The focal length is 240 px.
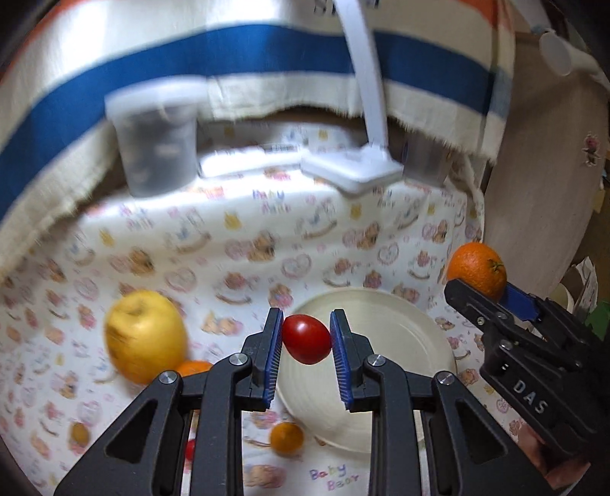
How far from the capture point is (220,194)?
199mm

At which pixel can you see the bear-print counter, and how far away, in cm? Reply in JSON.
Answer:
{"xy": [267, 244], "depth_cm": 24.0}

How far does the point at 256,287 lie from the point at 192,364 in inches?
4.71

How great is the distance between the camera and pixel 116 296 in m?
0.207

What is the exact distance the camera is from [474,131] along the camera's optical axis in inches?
7.57

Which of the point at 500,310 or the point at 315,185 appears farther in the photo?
the point at 315,185

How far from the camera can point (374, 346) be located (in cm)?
23.9

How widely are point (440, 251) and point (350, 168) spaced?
0.206 metres

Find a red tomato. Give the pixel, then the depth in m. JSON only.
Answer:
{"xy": [306, 338], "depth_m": 0.106}

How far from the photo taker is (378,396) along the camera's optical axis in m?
0.062

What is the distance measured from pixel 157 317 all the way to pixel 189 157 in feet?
0.497

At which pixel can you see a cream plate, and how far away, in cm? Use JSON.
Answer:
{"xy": [419, 343], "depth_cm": 23.6}

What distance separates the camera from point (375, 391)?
0.212 ft

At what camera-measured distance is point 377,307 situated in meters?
0.281

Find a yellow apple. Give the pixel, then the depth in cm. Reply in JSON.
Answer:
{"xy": [143, 334], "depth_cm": 14.8}

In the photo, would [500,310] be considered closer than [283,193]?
Yes

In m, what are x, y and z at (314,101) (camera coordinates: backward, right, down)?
(-0.275, 0.015, -0.213)

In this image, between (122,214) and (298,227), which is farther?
(298,227)

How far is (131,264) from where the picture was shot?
196 millimetres

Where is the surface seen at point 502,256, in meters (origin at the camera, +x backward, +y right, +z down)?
(-0.288, 0.334, 0.003)

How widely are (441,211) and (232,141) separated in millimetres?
310
